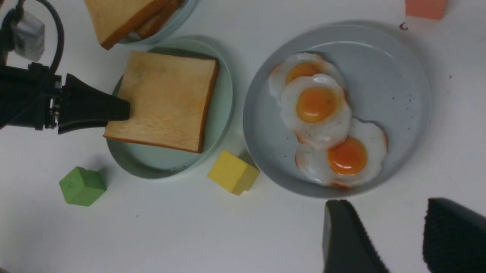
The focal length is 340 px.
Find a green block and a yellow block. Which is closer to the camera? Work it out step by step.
Green block: at (81, 186), depth ≈ 42.5 cm
Yellow block: at (232, 172), depth ≈ 35.0 cm
Compare the depths: 35.0 < 42.5
Closer: yellow block
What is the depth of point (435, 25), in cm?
34.7
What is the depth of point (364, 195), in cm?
32.8
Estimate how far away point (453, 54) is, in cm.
33.2
